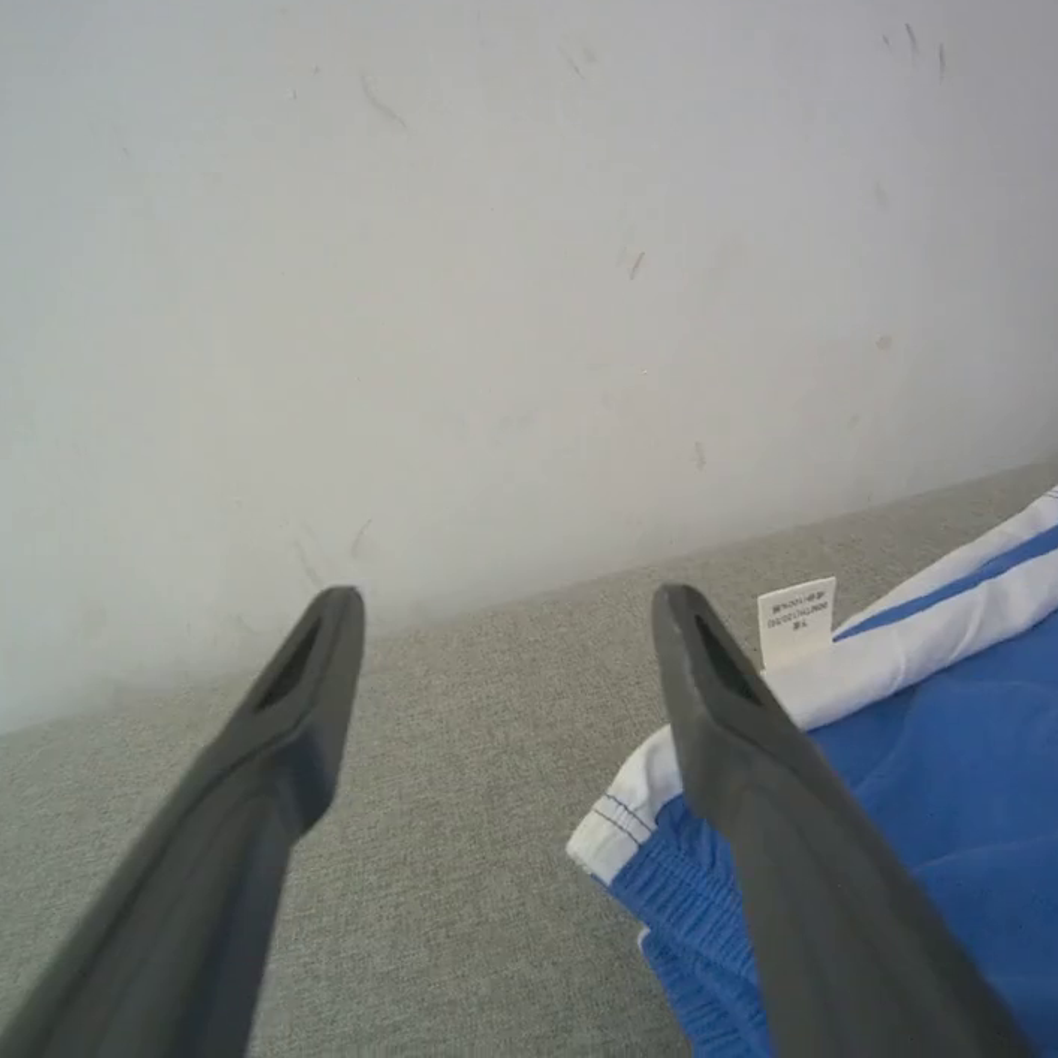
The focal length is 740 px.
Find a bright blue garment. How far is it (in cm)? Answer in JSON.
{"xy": [1054, 760], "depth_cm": 17.7}
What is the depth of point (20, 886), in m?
0.264
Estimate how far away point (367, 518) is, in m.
0.458
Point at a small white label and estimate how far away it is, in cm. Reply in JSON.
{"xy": [795, 611], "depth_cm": 22.4}
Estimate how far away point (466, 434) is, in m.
0.439
